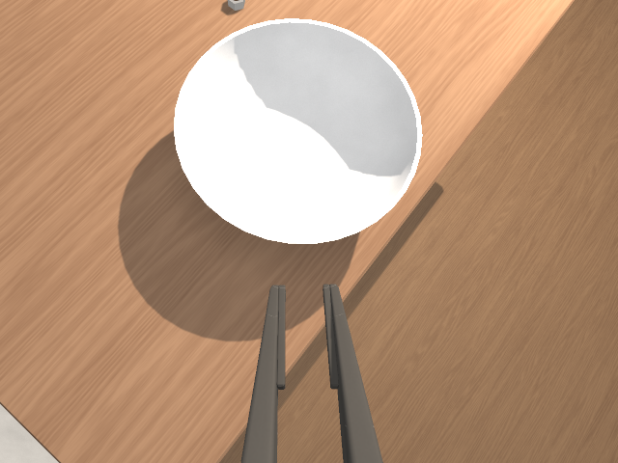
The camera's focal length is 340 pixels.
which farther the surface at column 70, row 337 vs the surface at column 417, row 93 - The surface at column 417, row 93.
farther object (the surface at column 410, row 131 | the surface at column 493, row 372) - The surface at column 493, row 372.
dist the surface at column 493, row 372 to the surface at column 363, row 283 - 15.0 inches.
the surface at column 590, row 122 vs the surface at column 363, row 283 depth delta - 7.7 inches.
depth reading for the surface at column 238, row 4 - 10.7 inches.
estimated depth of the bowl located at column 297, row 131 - 10.0 inches.
